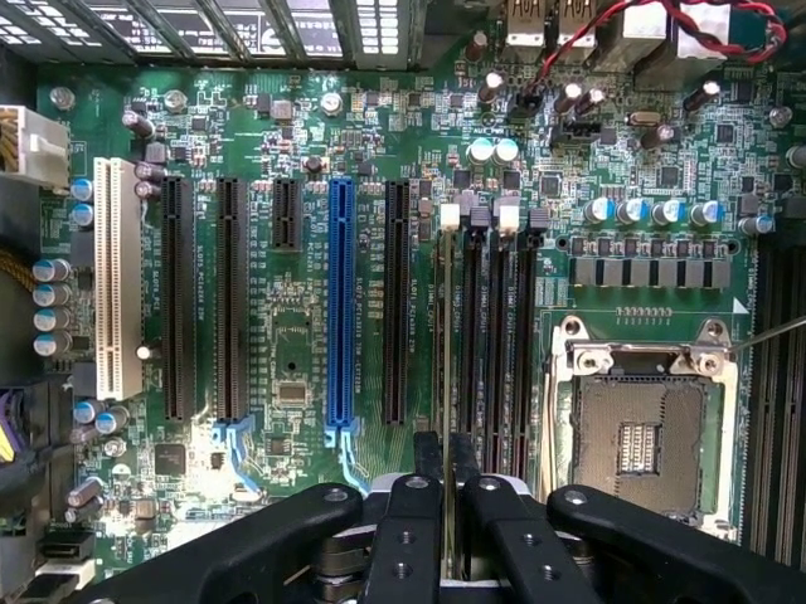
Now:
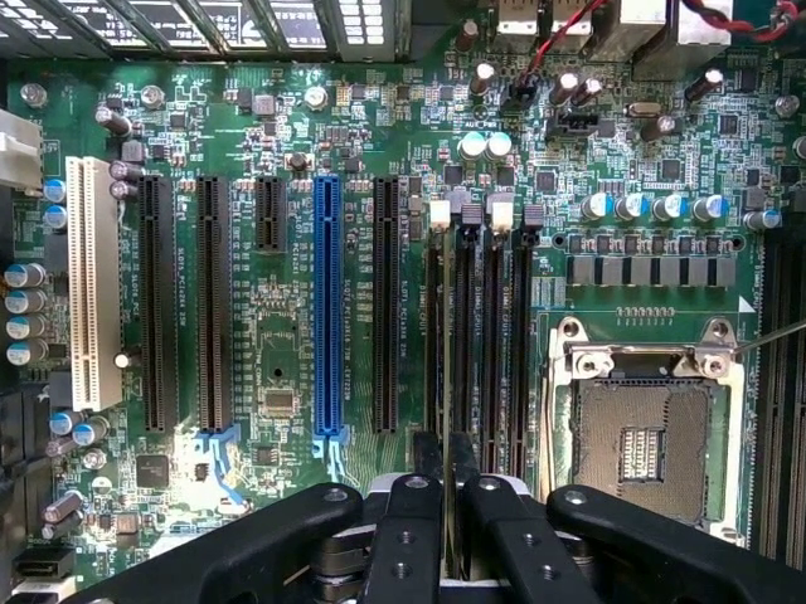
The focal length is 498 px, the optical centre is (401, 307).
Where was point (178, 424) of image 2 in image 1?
[195, 414]
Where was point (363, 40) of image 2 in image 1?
[378, 50]
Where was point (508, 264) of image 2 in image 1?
[513, 265]
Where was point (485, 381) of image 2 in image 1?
[490, 376]
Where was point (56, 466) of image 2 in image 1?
[77, 453]
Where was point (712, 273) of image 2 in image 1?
[707, 275]
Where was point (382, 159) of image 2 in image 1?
[393, 162]
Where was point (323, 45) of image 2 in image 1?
[338, 54]
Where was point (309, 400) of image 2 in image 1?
[321, 393]
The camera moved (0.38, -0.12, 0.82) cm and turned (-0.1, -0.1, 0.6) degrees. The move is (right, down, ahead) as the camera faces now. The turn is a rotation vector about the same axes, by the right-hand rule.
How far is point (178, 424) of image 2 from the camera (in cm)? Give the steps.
Same point in image 1: (195, 414)
Lens distortion: small
Without the rotation = (195, 414) rotated by (0.1, 0.1, -0.6) degrees = (197, 415)
Disparity in x = 197 - 178 = 19 px
Pixels from centre = 197 - 401 = -204 px
Depth = (focal length * move right - pixels from centre * move ahead) / disparity = (498 * 0.38 - (-204) * 0.82) / 19 = (189.24 - (-167.28)) / 19 = 356.52 / 19 = 18.8 cm
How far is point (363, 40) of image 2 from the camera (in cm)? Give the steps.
Same point in image 1: (378, 50)
Lens distortion: small
Without the rotation = (378, 50) rotated by (0.1, 0.1, -0.6) degrees = (376, 49)
Disparity in x = 376 - 363 = 13 px
Pixels from centre = 376 - 401 = -25 px
Depth = (focal length * move right - pixels from centre * move ahead) / disparity = (498 * 0.38 - (-25) * 0.82) / 13 = (189.24 - (-20.5)) / 13 = 209.74 / 13 = 16.1 cm
